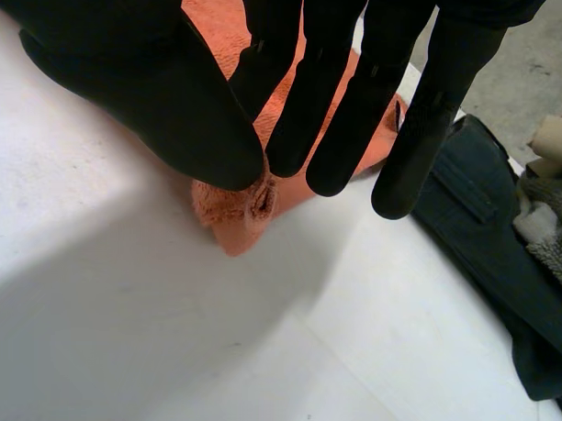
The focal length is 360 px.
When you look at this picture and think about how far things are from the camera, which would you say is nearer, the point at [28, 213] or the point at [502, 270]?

The point at [28, 213]

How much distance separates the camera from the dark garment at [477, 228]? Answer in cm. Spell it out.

Twenty-three centimetres

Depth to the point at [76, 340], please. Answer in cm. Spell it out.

Twelve centimetres

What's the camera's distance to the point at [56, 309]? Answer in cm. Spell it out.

Twelve centimetres

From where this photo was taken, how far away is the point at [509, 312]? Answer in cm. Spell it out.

Twenty-three centimetres

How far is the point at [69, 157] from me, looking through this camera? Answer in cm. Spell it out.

Fifteen centimetres

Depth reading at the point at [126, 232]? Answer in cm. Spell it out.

Fourteen centimetres

